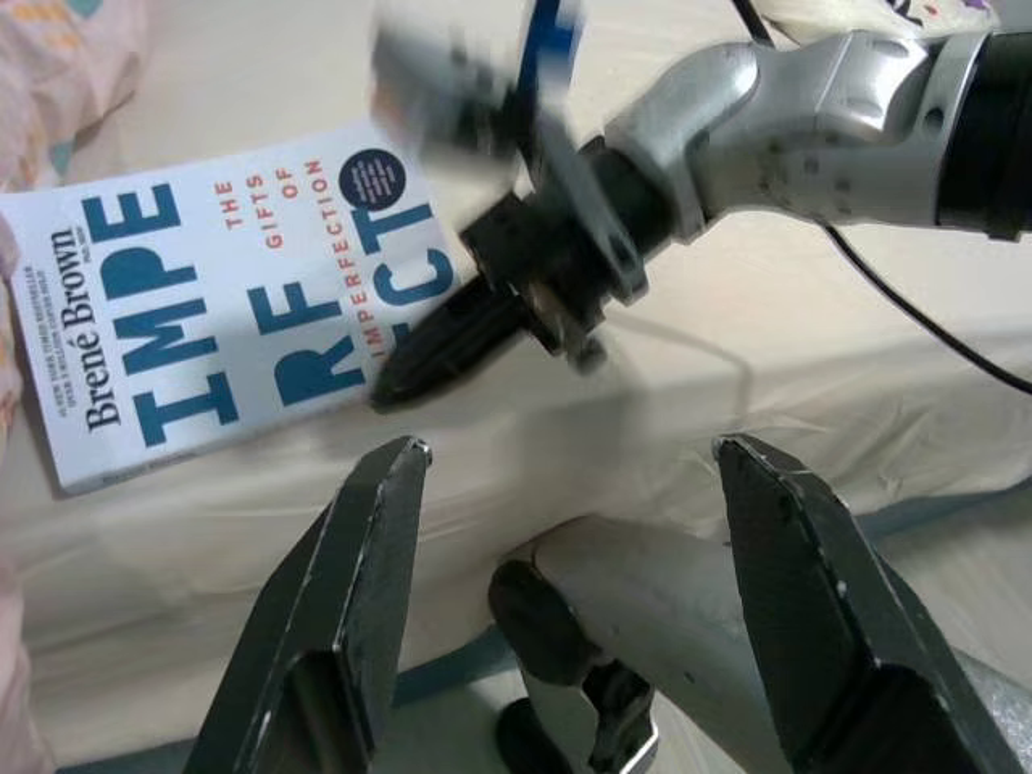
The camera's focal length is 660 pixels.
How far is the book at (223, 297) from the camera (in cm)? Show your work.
True size ≈ 19.2 cm
Edge pixels: (27, 347), (444, 243)
Size in the image = √((444 − 27)² + (347 − 243)²) = 430 px
Depth = focal length × true size / size in the image = 660 × 19.2 / 430 = 29.5 cm
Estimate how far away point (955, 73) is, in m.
0.208
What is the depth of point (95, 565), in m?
0.267
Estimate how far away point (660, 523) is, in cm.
42.1
